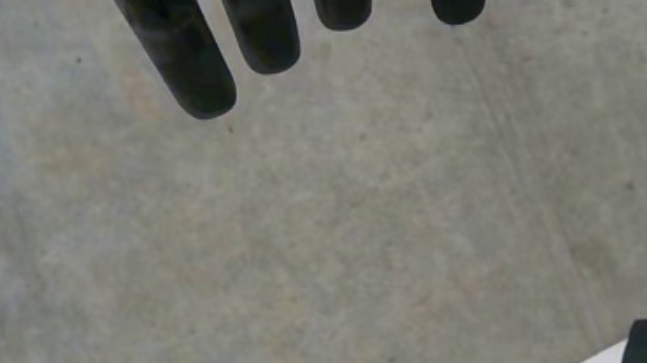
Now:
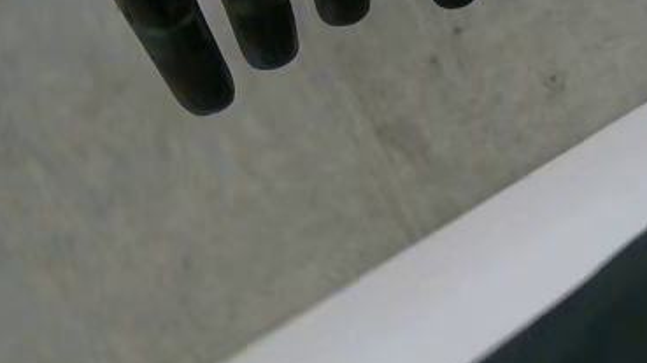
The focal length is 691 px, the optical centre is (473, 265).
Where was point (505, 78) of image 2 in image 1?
out of view
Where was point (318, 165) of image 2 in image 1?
[515, 279]
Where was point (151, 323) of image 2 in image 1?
out of view
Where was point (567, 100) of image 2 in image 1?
out of view
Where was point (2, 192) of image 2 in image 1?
[254, 291]
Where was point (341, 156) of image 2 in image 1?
[536, 272]
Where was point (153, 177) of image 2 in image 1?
[374, 284]
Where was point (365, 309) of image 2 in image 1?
out of view
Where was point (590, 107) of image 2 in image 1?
out of view
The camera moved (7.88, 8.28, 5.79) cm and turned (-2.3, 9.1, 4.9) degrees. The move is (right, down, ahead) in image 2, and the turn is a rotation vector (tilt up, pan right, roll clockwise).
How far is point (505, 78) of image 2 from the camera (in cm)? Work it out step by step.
In image 1: out of view, so can't triangulate
Estimated depth: about 72.5 cm
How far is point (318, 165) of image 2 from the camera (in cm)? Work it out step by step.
In image 1: (515, 279)
Lens distortion: small
Without the rotation = (515, 279) rotated by (2.3, -9.1, -4.9) degrees = (405, 252)
Shift in x = 405 - 318 = 87 px
Pixels from centre = 405 - 473 = -68 px
Depth = (focal length * move right - pixels from centre * move ahead) / shift = (691 * 7.88 - (-68) * 5.79) / 87 = (5445.08 - (-393.72)) / 87 = 5838.8 / 87 = 67.1 cm
